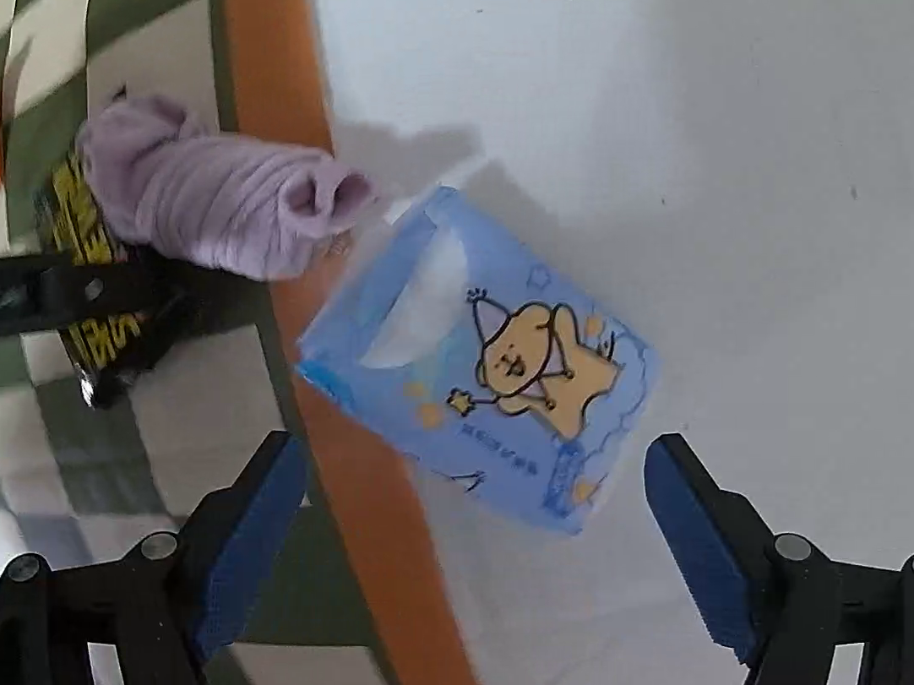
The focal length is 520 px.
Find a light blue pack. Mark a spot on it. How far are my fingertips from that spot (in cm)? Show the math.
Where the fingertips would meet: pixel (476, 445), depth ≈ 12.9 cm
Light blue pack: pixel (521, 404), depth ≈ 16.0 cm
Ahead = object depth − fingertip depth = 16.0 − 12.9 = 3.1 cm
Right of the fingertips ≈ 1.4 cm
Down from the fingertips ≈ -0.4 cm
Straight-line distance = √(ahead² + right² + down²) = √(3.1² + 1.4² + (-0.4)²) = 3.4 cm
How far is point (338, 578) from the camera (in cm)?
18.8
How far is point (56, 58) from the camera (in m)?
0.186
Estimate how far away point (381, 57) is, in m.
0.173
